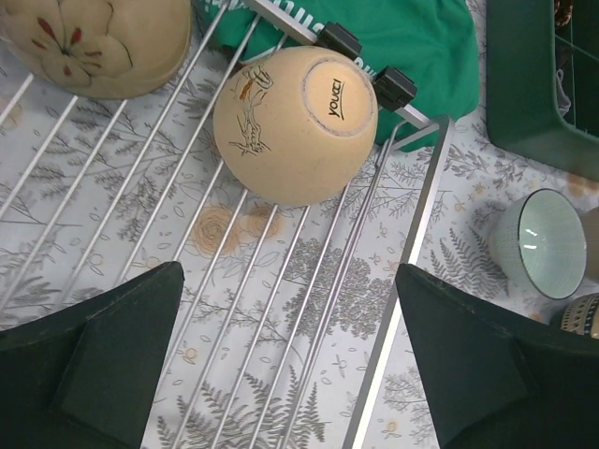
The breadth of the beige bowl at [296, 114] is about 10.3 centimetres.
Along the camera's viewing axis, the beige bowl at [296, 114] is 20.5 centimetres out.
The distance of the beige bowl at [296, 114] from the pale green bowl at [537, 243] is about 35.5 centimetres.
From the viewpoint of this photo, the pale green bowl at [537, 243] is 41.2 centimetres away.
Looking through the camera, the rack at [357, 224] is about 32.4 centimetres away.
